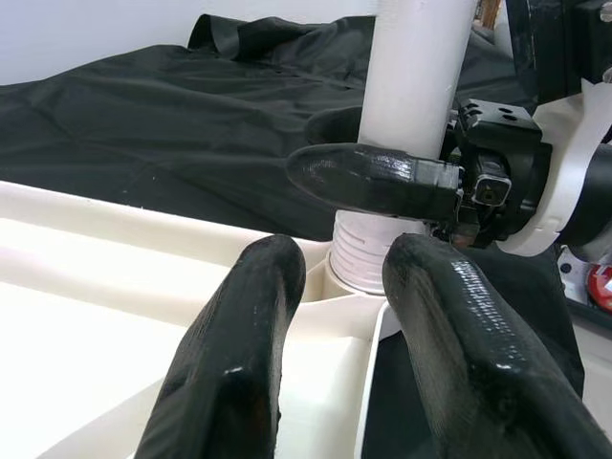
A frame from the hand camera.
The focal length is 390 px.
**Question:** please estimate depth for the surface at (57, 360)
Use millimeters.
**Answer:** 180

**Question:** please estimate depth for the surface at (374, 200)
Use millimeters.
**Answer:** 149

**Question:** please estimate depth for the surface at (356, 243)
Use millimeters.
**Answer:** 183

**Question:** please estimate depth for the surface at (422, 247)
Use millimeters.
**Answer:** 84

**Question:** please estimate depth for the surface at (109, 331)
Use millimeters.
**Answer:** 195

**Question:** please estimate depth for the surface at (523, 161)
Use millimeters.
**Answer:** 147

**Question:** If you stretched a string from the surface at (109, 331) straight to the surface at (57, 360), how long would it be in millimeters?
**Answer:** 25

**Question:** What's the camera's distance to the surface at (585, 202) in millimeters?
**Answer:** 155

